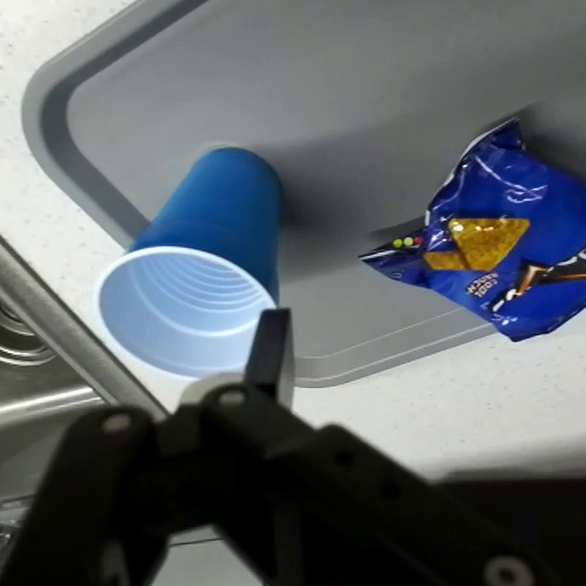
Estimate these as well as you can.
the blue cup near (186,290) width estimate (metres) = 0.07
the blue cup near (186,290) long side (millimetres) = 130
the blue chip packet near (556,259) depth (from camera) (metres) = 0.37
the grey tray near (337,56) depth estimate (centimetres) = 34
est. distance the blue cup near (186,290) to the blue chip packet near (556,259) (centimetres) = 20
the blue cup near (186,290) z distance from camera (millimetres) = 340
